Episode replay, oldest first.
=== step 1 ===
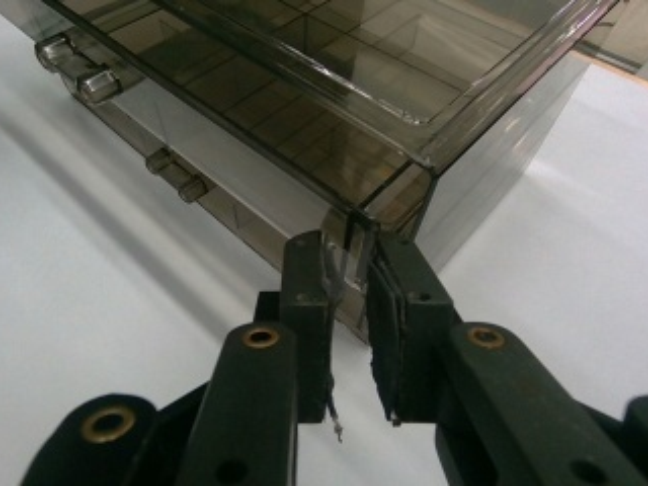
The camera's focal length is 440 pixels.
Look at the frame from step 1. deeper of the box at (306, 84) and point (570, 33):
point (570, 33)
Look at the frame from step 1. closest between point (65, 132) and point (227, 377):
point (227, 377)
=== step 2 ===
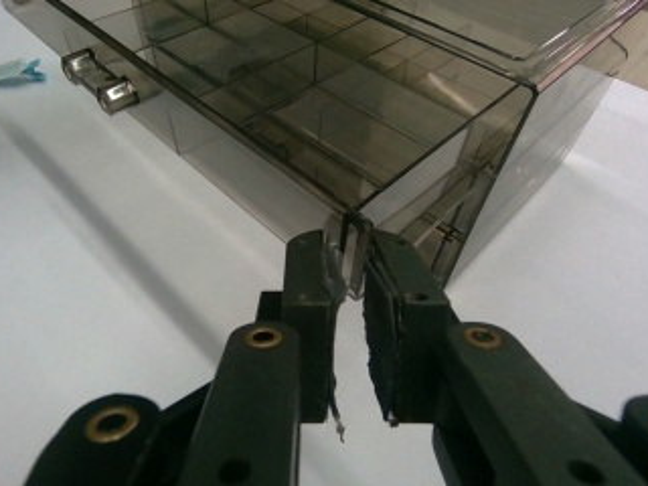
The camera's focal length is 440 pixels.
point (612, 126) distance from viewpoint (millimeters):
292
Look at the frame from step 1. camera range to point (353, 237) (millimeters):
91
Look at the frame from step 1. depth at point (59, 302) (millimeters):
187
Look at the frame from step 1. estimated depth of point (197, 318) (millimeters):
185
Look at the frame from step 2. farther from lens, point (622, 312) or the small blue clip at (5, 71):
small blue clip at (5, 71)
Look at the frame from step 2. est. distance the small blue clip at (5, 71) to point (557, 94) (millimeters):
333
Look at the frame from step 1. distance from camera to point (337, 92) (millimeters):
88
